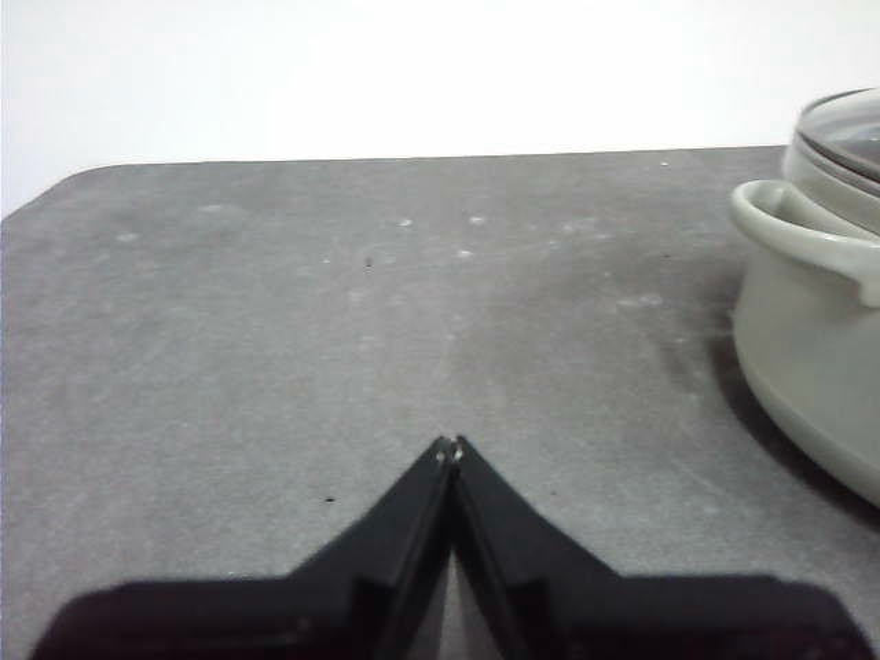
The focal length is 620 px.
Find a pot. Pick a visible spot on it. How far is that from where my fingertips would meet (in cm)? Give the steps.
Where the fingertips would meet: at (449, 457), depth ≈ 13.3 cm
Pot: at (810, 344), depth ≈ 26.0 cm
Forward = object depth - fingertip depth = 26.0 - 13.3 = 12.7 cm
Right of the fingertips ≈ 14.9 cm
Down from the fingertips ≈ -2.1 cm
Straight-line distance = sqrt(forward^2 + right^2 + down^2) = sqrt(12.7^2 + 14.9^2 + (-2.1)^2) = 19.7 cm
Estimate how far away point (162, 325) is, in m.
0.417
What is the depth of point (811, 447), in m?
0.273
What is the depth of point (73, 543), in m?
0.267
